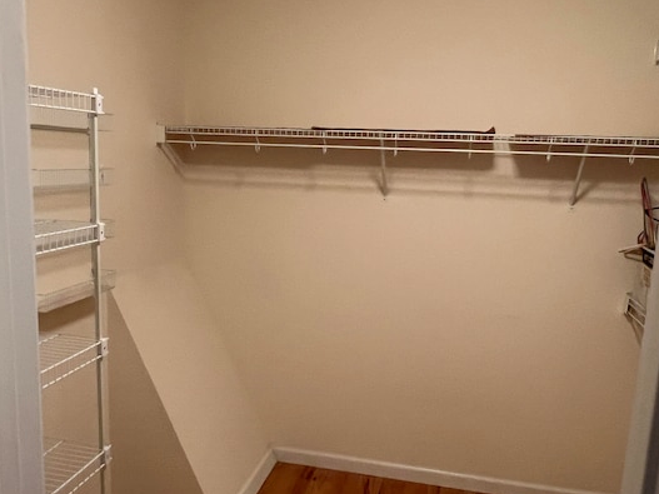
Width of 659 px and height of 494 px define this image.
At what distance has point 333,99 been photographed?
103 inches

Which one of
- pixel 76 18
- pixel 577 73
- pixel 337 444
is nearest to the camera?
pixel 76 18

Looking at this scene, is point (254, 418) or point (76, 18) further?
point (254, 418)

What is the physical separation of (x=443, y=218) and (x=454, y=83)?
0.57m

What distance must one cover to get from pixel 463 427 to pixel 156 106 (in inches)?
77.7

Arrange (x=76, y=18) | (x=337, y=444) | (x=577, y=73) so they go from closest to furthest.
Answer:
(x=76, y=18), (x=577, y=73), (x=337, y=444)

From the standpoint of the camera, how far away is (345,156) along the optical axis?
2639mm

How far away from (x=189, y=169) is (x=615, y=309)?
1983 millimetres

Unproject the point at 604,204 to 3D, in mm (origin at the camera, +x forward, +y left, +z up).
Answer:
(2443, -1129, 175)

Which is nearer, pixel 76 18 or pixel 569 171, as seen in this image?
pixel 76 18

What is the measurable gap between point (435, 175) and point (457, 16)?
0.66 meters

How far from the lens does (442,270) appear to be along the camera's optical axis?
2.62 metres

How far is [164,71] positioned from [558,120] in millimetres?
1676

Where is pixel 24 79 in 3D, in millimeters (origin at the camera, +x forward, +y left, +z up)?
(620, 320, 176)

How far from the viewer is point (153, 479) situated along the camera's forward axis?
2.37 metres

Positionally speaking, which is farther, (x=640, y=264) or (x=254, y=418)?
(x=254, y=418)

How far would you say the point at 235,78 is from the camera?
8.83 ft

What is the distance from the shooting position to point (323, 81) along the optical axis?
2.61m

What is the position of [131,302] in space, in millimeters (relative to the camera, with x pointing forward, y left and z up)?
(2363, 790, -220)

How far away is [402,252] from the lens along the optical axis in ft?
8.68

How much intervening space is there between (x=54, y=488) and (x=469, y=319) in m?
1.74

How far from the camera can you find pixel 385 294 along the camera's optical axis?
2695 mm

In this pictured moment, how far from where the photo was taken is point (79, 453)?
211 cm
